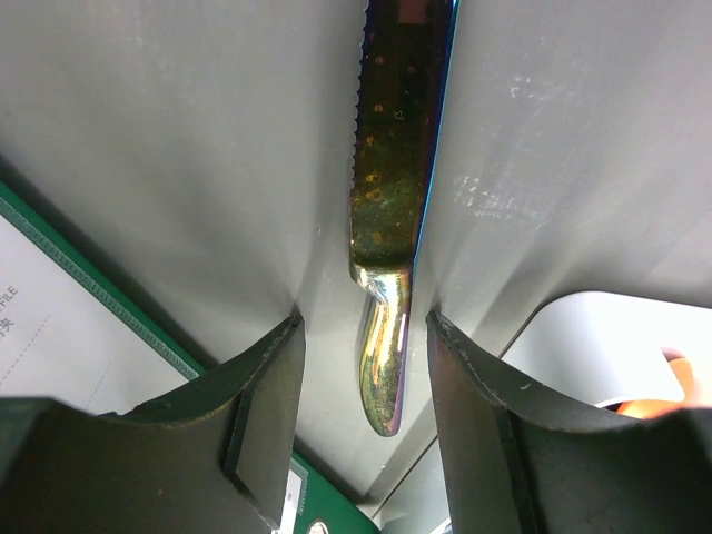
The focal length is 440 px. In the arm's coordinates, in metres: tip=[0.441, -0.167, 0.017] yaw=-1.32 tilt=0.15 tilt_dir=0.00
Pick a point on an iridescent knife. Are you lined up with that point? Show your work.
Iridescent knife: at (408, 33)
Going straight down, the gripper lands at: (364, 323)
Gap right in the image ≈ 0.009 m
Gap up in the image ≈ 0.092 m
Image right, in the arm's axes = (cos(yaw), sin(yaw)) = (cos(-1.32), sin(-1.32)) = (0.248, -0.969)
Image up, in the arm's axes = (-sin(yaw), cos(yaw)) = (0.969, 0.248)
Move = gap right × image right + gap up × image up = 0.009 × (0.248, -0.969) + 0.092 × (0.969, 0.248) = (0.091, 0.014) m
Goal = tip + move = (0.441, -0.167) + (0.091, 0.014) = (0.532, -0.153) m
Length of the move = √(0.091² + 0.014²) = 0.092 m
Lined up (within 0.02 m)? 0.092 ≥ 0.02, so no
